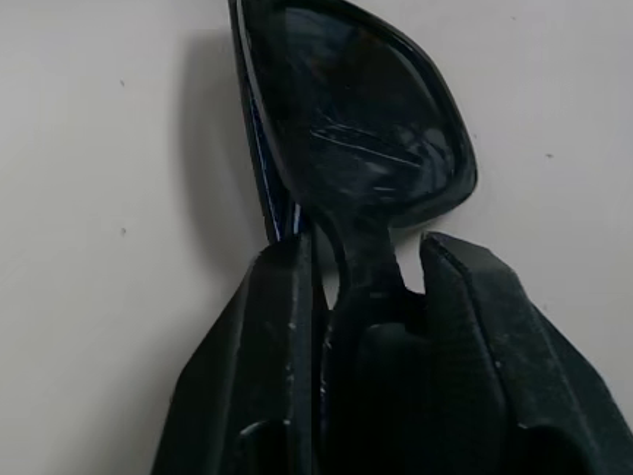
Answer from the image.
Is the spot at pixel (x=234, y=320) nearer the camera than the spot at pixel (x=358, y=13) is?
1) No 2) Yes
2)
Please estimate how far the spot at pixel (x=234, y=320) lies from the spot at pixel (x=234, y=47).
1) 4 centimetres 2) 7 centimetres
2)
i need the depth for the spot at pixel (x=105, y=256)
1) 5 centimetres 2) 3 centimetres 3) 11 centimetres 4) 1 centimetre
3)
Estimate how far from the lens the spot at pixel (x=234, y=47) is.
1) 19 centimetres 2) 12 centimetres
2)
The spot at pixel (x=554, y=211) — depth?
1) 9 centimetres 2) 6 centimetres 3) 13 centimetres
3)
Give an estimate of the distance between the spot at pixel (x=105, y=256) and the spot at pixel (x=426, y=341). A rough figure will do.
6 centimetres
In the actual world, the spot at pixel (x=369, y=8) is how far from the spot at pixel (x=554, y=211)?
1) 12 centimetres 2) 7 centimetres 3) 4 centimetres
2)
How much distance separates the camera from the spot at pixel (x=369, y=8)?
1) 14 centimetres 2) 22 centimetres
1)
